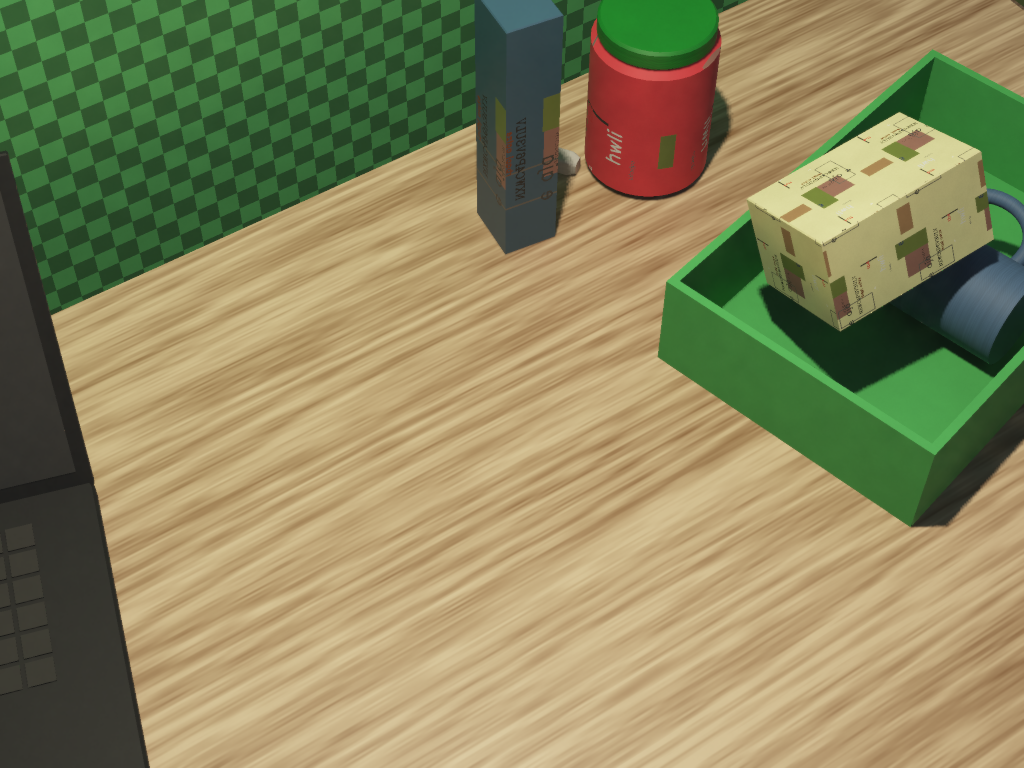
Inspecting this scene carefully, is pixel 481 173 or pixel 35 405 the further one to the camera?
pixel 481 173

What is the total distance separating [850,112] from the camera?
128.3cm

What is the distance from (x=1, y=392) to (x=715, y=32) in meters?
0.513

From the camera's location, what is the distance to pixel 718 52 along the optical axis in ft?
3.779

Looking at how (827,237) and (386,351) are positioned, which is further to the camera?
(386,351)

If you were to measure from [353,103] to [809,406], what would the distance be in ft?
1.579

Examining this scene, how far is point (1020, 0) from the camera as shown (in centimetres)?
243.9

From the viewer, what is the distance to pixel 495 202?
116.9 centimetres

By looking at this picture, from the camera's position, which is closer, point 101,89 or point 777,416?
point 777,416

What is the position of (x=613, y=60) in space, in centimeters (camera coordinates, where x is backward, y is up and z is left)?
(-114.2, 21.6, -6.8)

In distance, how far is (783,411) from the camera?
3.515 feet

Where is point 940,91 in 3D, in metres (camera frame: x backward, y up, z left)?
(-1.225, 0.209, -0.307)

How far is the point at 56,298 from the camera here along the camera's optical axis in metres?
1.296

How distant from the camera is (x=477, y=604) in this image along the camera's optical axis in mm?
1015

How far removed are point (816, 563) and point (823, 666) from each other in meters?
0.070

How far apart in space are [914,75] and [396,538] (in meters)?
0.494

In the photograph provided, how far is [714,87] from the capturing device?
1177 millimetres
